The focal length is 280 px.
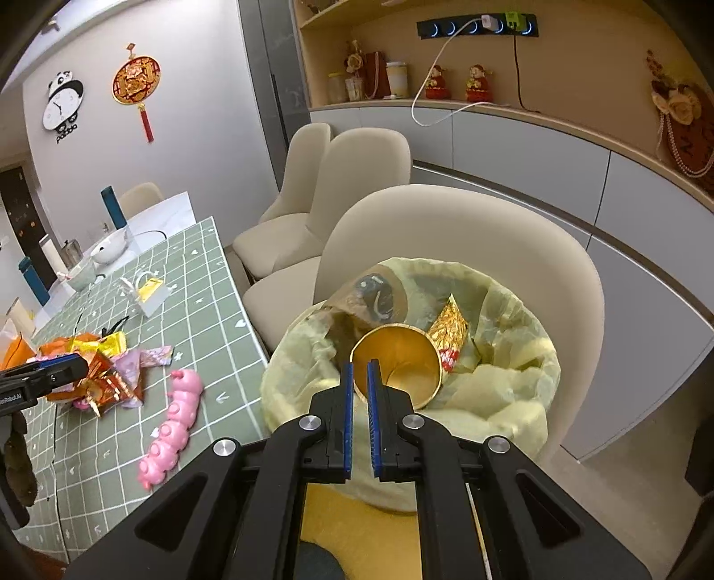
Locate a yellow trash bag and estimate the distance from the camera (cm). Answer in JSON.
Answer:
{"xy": [504, 393], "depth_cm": 17.6}

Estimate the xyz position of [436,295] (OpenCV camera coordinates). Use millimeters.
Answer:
(89, -5, 308)

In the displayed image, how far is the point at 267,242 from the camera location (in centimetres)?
116.9

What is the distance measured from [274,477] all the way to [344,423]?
3.2 centimetres

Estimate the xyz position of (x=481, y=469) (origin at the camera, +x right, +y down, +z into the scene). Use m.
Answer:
(0.035, 0.048, 0.062)

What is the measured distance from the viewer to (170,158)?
4.679ft

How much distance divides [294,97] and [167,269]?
1.235 m

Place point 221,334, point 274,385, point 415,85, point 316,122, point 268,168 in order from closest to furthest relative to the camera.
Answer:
point 274,385
point 221,334
point 415,85
point 316,122
point 268,168

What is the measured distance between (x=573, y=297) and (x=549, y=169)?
0.417 m

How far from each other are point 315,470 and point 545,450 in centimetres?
33.6

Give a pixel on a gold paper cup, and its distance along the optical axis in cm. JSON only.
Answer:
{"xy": [402, 362], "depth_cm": 21.8}

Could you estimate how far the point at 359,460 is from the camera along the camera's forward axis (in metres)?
0.159

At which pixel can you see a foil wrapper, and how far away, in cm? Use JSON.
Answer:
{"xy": [451, 333], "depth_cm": 27.4}

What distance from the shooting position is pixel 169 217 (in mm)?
768

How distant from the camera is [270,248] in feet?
3.694

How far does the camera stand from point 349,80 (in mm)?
941

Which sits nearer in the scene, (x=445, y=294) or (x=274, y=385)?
(x=274, y=385)

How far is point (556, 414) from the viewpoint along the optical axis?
0.761 ft

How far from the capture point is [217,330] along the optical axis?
1.073 feet

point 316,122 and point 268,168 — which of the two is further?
point 268,168
